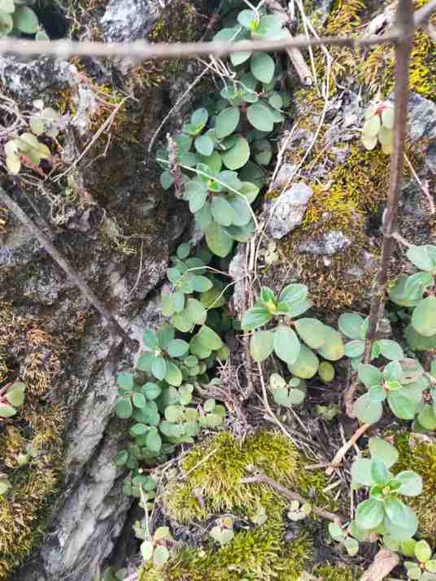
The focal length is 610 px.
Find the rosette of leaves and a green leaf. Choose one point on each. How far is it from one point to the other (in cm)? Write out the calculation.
Rosette of leaves: pixel (385, 494), depth ≈ 34.3 cm
Green leaf: pixel (286, 344), depth ≈ 36.4 cm
Difference across the image ≈ 9.9 cm
Depth difference = 36.4 − 34.3 = 2.1 cm
Total distance = √(difference across the image² + depth difference²) = √(9.9² + 2.1²) = 10.1 cm
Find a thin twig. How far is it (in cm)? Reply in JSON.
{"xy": [292, 496], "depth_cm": 39.5}
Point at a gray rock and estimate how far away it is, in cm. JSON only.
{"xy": [287, 210], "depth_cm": 39.6}
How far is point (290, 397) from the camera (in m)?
0.399
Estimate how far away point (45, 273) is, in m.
0.408
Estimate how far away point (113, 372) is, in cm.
45.5
